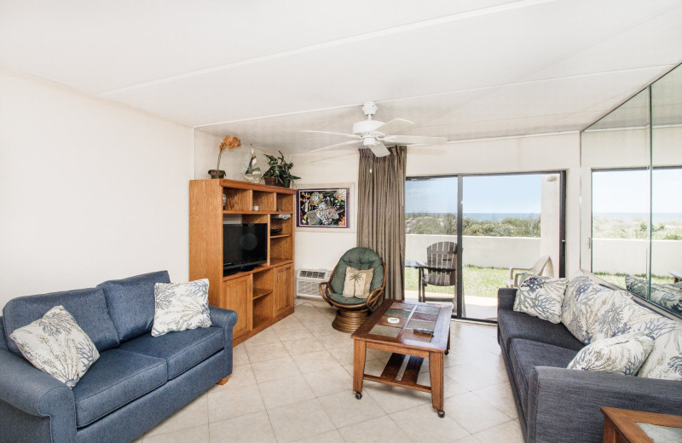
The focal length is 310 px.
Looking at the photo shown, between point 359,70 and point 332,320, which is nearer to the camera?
point 359,70

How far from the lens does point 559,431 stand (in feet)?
5.33

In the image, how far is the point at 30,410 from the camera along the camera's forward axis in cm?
155

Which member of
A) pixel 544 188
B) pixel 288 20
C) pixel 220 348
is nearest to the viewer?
pixel 288 20

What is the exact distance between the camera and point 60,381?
1.70 meters

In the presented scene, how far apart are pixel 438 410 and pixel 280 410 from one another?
119 centimetres

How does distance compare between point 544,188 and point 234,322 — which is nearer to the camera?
point 234,322

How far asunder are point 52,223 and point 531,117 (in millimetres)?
4409

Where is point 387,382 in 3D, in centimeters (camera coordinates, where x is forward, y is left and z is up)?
(255, -38, -130)

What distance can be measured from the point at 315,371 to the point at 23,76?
3.29 meters

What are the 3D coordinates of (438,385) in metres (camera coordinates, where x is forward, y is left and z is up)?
(2.34, -0.72, -1.22)

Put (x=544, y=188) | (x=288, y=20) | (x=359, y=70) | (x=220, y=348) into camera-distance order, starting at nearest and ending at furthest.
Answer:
(x=288, y=20)
(x=359, y=70)
(x=220, y=348)
(x=544, y=188)

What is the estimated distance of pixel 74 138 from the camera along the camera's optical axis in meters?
2.56

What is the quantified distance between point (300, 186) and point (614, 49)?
404 cm

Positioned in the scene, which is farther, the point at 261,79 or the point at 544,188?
the point at 544,188

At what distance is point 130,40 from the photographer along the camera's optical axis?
1.82m

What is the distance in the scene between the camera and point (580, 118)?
10.9 ft

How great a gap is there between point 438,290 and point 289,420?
2868 millimetres

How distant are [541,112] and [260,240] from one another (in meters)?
3.48

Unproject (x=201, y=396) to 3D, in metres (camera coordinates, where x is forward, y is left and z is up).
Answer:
(2.58, 1.14, -1.44)

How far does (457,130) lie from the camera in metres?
3.78

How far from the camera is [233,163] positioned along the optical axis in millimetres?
4254

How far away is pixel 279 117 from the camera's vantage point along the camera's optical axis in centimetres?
329
